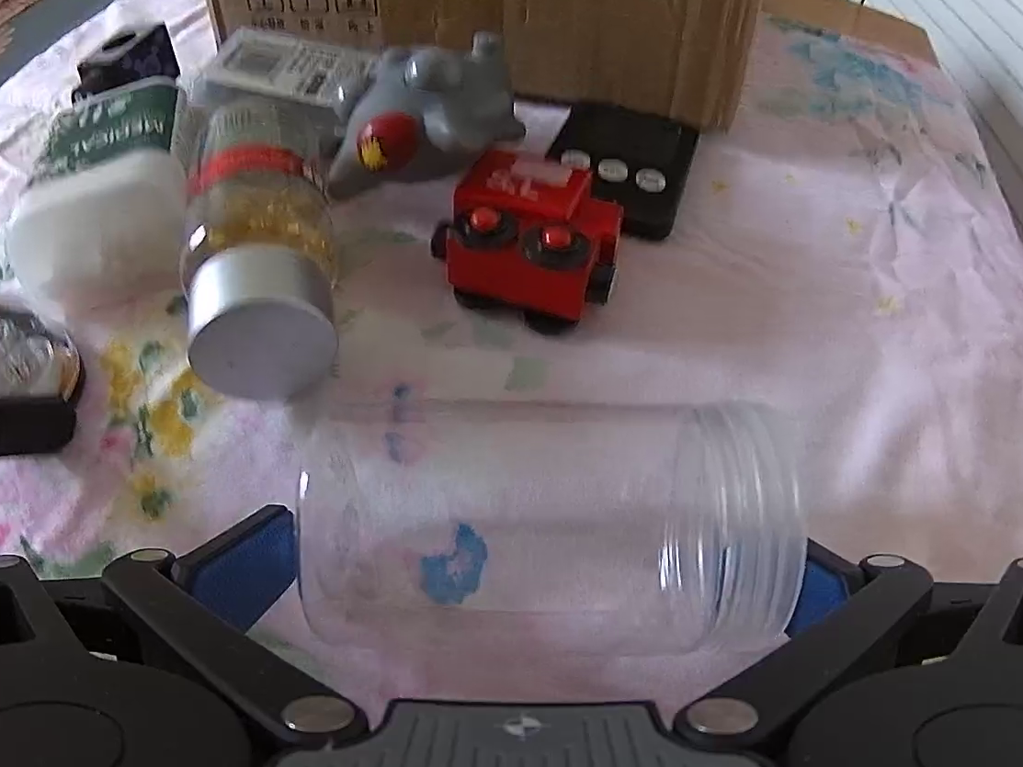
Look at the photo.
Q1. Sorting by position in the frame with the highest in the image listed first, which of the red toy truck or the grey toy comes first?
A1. The grey toy.

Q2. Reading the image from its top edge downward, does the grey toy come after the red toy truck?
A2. No.

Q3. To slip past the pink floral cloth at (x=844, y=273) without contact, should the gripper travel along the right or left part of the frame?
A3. Left.

